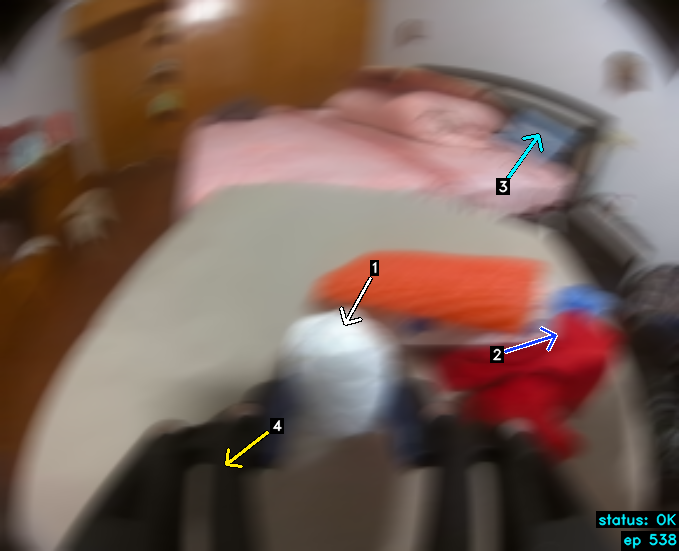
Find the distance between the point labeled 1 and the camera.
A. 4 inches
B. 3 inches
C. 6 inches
A
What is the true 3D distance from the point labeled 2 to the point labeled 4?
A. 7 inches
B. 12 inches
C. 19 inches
A
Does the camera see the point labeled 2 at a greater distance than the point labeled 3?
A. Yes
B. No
B
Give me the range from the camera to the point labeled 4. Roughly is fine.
2 inches.
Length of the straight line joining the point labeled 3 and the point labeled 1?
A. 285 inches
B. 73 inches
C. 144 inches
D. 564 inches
B
